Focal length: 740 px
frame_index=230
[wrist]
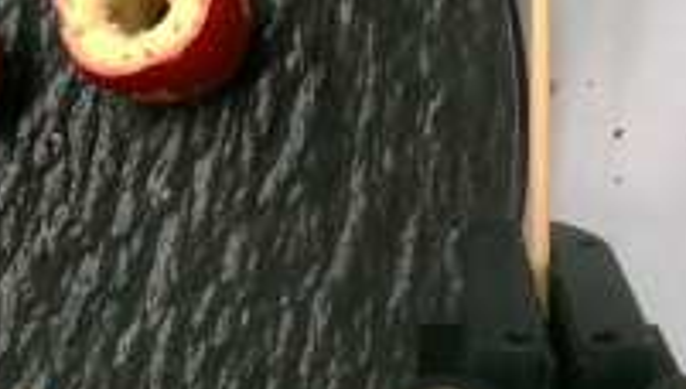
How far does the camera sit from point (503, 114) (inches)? 4.5
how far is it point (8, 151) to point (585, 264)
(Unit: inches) 4.0
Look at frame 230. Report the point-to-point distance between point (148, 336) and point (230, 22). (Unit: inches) 2.1
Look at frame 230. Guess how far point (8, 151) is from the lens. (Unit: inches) 5.5
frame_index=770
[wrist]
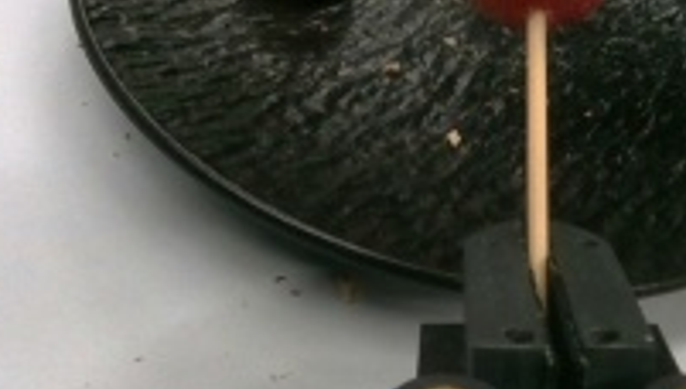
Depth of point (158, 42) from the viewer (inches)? 7.0
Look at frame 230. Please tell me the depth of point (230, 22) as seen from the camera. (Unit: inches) 4.8
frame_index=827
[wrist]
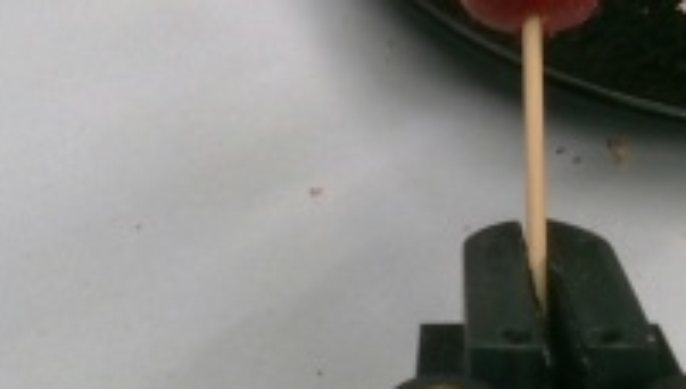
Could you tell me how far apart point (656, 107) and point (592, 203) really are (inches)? 1.0
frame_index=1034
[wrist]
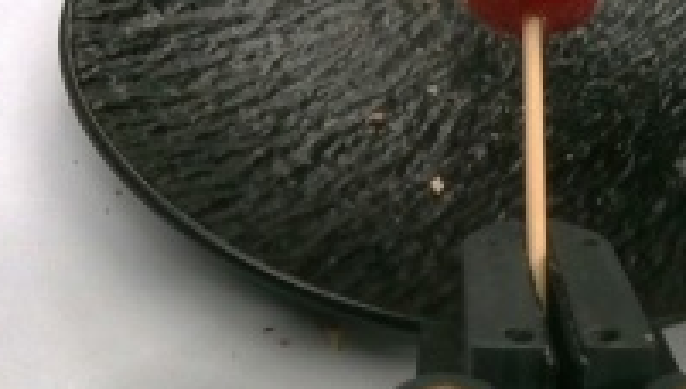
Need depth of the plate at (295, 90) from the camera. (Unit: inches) 8.1
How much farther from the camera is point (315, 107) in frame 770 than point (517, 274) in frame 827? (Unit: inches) 3.9
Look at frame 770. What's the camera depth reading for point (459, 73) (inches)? 7.9
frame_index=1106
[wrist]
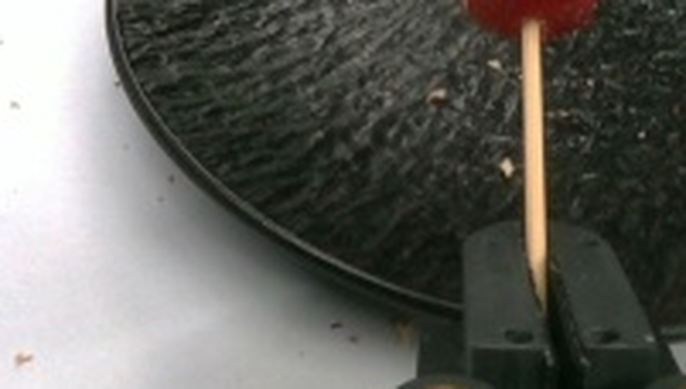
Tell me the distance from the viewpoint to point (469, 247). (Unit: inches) 3.9
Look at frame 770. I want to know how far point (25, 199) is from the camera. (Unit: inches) 6.7
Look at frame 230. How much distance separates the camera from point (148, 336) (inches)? 5.1
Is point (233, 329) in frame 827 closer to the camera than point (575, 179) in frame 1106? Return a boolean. True
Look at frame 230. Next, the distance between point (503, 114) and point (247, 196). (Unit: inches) 1.8
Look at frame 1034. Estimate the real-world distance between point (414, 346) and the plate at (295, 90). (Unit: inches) 3.1
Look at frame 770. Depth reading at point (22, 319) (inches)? 5.9
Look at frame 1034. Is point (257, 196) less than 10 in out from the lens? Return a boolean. True
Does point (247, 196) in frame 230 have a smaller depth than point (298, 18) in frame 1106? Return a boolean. True
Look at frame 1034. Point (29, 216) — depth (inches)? 7.1
